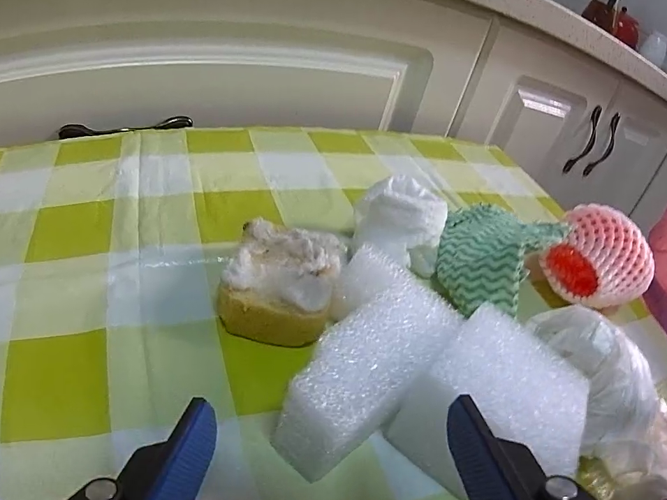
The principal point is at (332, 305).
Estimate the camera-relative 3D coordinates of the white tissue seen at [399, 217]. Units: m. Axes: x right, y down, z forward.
(0.037, -0.044, 0.234)

